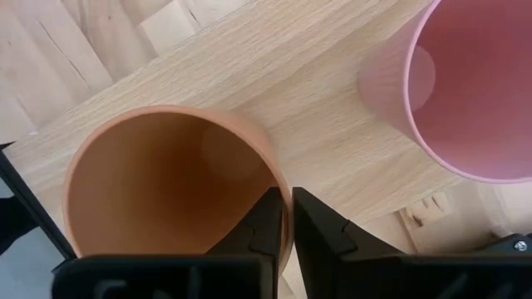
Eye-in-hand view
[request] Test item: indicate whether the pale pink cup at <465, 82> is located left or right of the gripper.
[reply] It's right for the pale pink cup at <465, 82>.
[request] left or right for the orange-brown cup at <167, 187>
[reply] Left, judging by the image.
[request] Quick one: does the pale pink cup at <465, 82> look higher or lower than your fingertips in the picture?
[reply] In the picture, the pale pink cup at <465, 82> appears higher than the fingertips.
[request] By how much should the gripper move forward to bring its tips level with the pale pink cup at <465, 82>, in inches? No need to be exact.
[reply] The pale pink cup at <465, 82>: 3 inches.
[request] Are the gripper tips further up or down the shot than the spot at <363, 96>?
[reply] The gripper tips are further down in the shot.
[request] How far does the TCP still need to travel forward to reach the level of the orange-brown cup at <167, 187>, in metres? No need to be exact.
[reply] Roughly 0.04 metres ahead of the tips.
